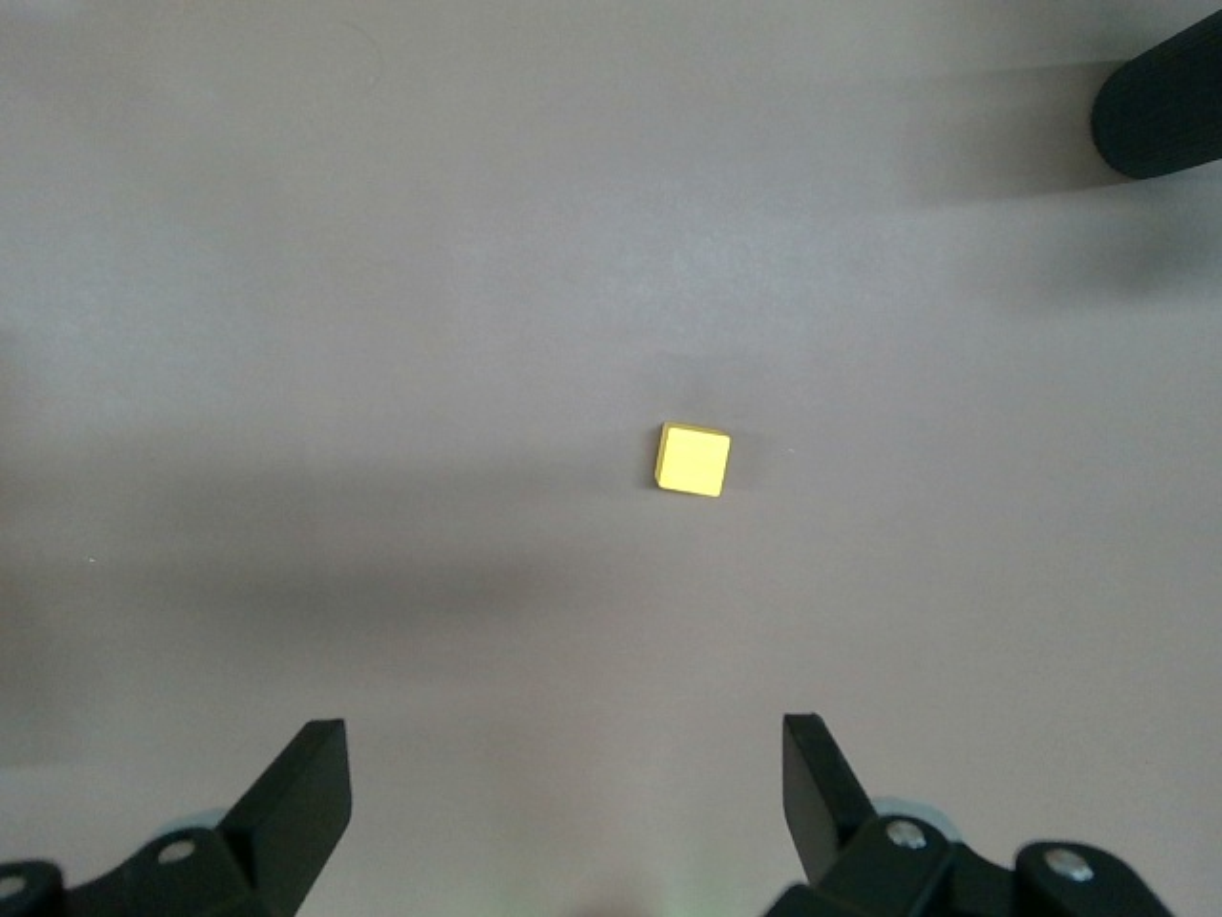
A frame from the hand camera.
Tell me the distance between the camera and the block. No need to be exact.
about 23 inches
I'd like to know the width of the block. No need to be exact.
about 2 inches
